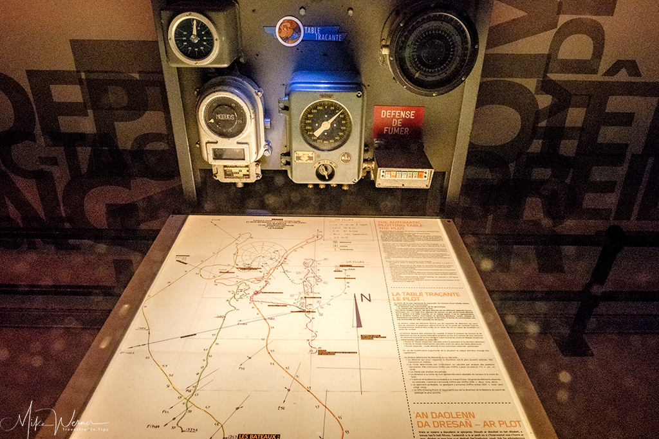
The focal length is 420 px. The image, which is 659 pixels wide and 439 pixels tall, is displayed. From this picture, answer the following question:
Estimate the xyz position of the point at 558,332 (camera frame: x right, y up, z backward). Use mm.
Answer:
(1177, -583, -2145)

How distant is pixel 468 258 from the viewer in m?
1.52

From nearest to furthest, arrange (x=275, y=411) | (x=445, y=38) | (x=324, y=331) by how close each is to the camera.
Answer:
(x=275, y=411) < (x=324, y=331) < (x=445, y=38)

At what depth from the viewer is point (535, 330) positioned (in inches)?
84.4

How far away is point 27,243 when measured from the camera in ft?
7.89

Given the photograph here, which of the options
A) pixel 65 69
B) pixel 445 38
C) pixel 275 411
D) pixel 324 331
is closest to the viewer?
pixel 275 411

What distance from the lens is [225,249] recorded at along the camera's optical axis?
1564 mm

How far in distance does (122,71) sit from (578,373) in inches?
105

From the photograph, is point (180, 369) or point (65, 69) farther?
point (65, 69)

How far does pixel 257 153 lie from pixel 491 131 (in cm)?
133

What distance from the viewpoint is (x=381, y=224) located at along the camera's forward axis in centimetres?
173

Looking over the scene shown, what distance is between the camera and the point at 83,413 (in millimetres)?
1006

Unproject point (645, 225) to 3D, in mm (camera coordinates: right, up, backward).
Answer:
(1859, -38, -2455)

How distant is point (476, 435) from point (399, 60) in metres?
1.20

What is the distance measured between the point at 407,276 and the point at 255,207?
0.76 meters

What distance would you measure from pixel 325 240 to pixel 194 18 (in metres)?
0.90

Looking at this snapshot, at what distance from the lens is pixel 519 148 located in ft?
7.51

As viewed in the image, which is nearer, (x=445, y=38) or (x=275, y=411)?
(x=275, y=411)

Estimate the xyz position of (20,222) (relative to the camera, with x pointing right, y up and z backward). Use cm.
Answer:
(-178, -2, -240)

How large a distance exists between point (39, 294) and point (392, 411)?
2.07 m

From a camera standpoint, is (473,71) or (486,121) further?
(486,121)

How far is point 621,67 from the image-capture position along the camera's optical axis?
2088 mm

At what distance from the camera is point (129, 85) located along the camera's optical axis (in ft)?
6.99
